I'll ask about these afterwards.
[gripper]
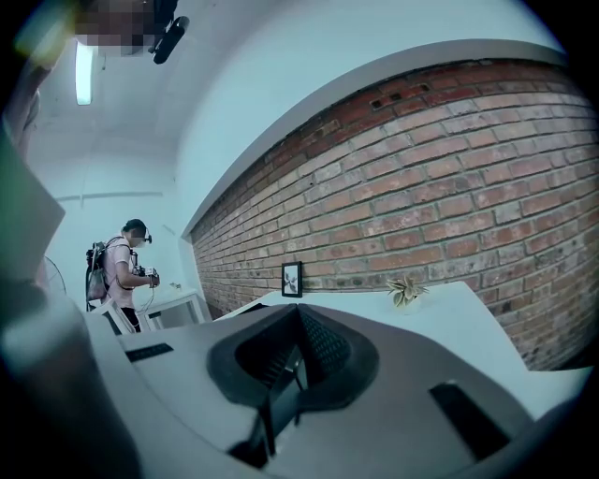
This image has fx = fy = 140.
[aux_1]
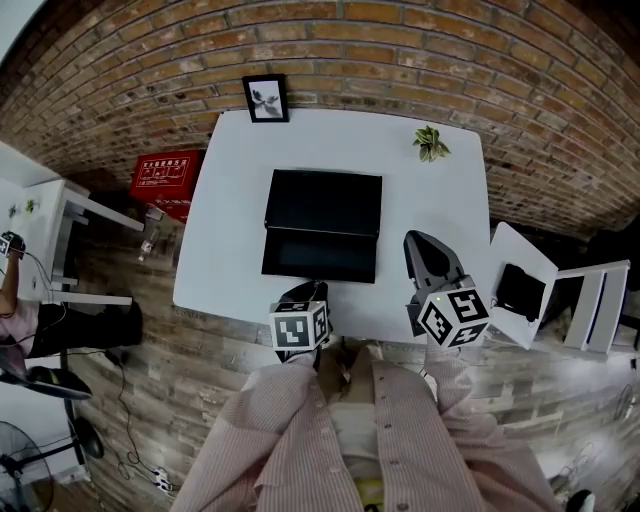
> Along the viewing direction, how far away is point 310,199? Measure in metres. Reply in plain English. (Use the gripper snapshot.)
The image puts point 310,199 at a depth of 0.542 m.
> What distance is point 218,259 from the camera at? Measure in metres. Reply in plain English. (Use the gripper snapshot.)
The z-distance from the camera to point 218,259 is 1.130 m.
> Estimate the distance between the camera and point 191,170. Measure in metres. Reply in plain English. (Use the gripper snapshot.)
Point 191,170 lies at roughly 1.074 m from the camera.
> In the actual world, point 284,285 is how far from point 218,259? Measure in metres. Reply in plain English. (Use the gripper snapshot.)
Point 218,259 lies at a distance from point 284,285 of about 0.830 m.
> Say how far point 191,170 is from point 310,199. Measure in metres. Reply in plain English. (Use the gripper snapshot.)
Point 310,199 lies at a distance from point 191,170 of about 1.294 m.
